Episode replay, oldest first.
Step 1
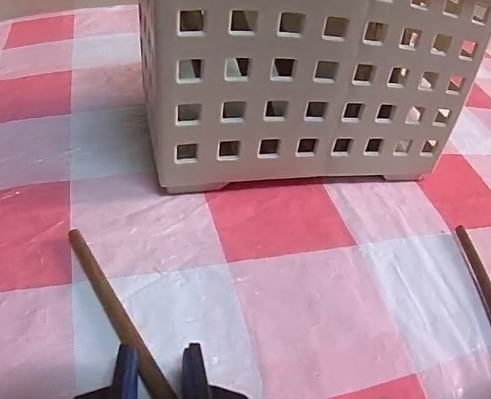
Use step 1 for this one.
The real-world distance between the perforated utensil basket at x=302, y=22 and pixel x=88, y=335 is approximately 13 centimetres.
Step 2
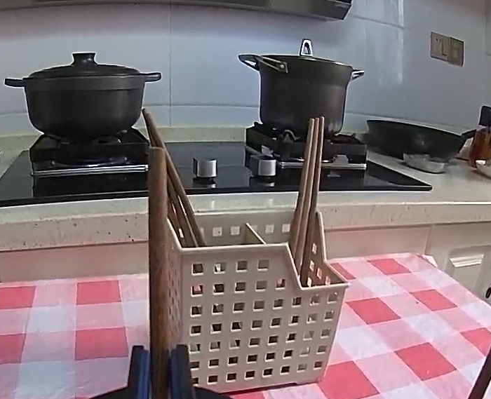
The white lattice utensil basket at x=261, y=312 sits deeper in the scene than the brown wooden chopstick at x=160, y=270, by 22 centimetres.
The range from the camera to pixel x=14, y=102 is 96 centimetres.
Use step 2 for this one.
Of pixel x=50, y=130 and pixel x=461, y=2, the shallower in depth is pixel x=50, y=130.
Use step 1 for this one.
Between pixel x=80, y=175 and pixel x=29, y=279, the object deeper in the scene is pixel x=80, y=175.
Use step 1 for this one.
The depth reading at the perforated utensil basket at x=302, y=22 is 14 centimetres.
